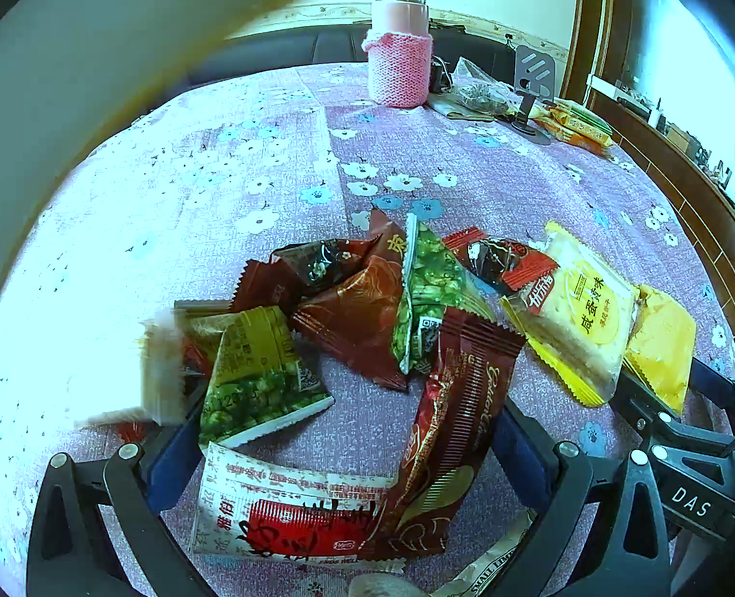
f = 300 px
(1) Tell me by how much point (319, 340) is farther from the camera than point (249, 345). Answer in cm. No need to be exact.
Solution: 2 cm
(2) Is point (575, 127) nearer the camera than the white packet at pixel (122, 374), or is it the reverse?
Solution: the white packet at pixel (122, 374)
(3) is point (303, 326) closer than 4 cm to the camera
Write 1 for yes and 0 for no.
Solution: 0
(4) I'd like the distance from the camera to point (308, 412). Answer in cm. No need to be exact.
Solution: 10 cm
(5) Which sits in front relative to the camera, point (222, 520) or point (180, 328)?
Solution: point (222, 520)
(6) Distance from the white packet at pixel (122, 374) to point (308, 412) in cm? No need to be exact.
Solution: 7 cm
